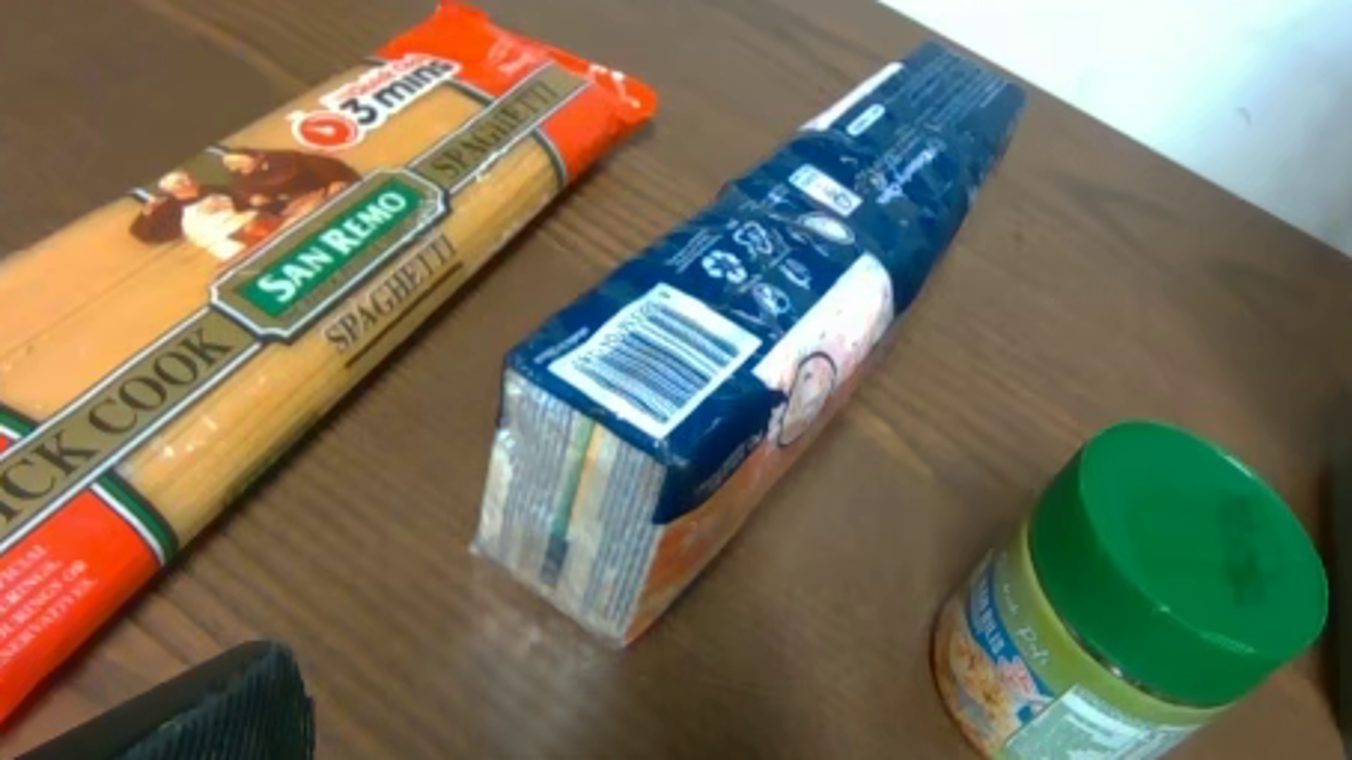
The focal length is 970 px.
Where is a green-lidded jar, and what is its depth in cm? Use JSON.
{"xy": [1121, 621], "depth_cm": 21.5}
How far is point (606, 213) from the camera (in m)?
0.373
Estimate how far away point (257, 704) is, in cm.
8.5
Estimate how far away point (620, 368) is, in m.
0.217
